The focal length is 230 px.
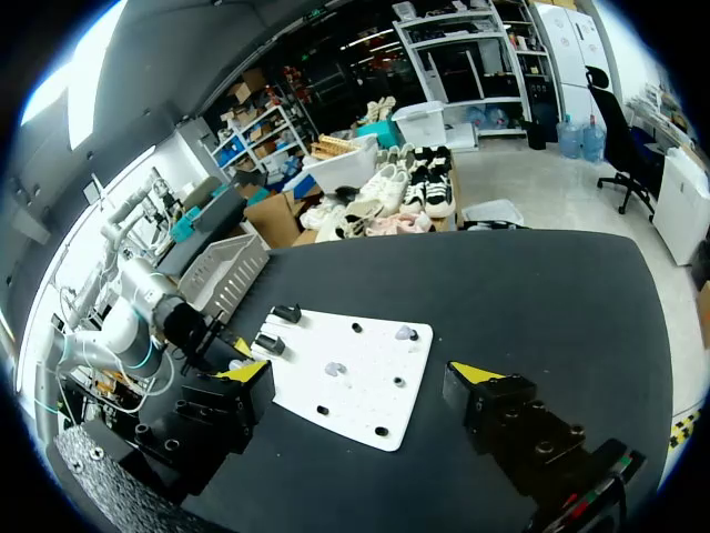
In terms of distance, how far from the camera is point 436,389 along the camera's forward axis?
0.751 feet

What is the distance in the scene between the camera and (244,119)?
2.866 m

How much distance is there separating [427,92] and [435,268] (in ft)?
9.896

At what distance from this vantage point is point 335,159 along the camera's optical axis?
3.630ft

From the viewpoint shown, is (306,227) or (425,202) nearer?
(425,202)

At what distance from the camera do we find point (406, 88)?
2.382 metres

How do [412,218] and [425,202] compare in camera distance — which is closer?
[412,218]

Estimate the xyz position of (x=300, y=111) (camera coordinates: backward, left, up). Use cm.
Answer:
(-277.6, 89.6, 250.8)

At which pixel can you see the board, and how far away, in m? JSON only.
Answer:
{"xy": [355, 389], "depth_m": 0.261}

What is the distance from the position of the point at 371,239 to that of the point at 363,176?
0.857m

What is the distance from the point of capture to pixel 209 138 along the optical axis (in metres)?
3.649

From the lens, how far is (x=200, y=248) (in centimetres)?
116.9

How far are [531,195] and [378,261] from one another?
175.5 centimetres

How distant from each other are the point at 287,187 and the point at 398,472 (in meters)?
2.439

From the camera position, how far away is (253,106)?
8.844ft

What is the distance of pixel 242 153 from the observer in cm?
351.0

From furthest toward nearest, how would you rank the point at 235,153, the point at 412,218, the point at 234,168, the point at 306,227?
the point at 234,168, the point at 235,153, the point at 306,227, the point at 412,218

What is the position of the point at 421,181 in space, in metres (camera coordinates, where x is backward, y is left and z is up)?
(-0.863, -0.246, 0.392)
